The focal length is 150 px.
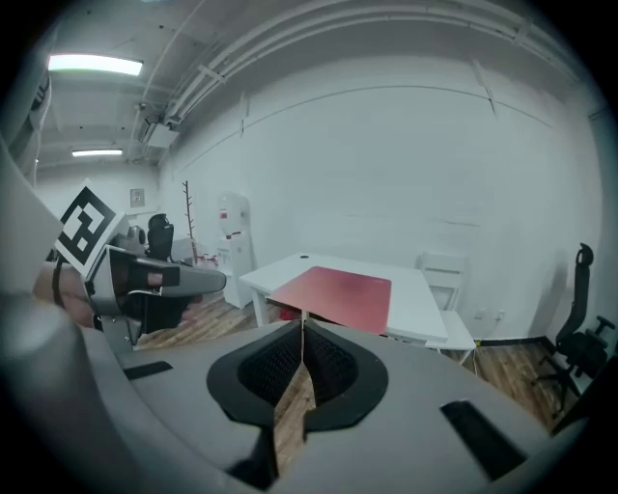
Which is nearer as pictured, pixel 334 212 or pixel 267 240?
pixel 334 212

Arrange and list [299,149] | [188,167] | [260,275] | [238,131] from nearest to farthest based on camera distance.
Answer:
[260,275], [299,149], [238,131], [188,167]

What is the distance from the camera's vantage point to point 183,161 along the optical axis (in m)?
2.106

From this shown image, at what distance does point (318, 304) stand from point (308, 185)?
1004mm

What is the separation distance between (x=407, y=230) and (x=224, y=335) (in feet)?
5.980

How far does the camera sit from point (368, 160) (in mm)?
949

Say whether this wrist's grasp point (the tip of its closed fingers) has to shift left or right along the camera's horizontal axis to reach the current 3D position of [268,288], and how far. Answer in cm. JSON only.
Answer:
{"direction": "left", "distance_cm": 16.7}

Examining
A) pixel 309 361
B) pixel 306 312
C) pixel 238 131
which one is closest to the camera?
pixel 309 361

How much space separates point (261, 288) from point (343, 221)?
2.638 ft

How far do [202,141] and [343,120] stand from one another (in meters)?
2.247

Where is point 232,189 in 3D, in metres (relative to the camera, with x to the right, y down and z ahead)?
(-0.924, -0.715, 1.608)

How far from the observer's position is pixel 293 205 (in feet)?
4.267

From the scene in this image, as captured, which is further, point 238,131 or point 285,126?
point 238,131

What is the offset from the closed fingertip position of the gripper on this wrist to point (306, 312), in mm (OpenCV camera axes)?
(3, 170, 378)

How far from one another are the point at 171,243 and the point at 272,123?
1739 mm

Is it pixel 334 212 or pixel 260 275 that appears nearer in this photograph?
pixel 260 275

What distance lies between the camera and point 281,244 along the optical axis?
1.441 metres

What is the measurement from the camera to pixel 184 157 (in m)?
2.070

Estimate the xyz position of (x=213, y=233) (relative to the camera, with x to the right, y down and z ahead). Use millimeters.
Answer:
(-1386, -207, 1944)

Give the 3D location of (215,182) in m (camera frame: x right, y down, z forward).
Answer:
(-1.272, -0.903, 1.736)

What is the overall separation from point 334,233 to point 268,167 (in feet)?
3.015

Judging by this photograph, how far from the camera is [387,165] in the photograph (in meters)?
0.901

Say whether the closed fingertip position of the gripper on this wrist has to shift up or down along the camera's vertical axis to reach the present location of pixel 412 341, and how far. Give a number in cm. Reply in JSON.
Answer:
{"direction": "down", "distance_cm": 25.6}

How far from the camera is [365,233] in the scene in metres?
1.080

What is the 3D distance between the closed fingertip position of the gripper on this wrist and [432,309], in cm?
59.3

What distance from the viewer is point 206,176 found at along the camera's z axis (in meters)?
1.816

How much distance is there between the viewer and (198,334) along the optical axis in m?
1.135
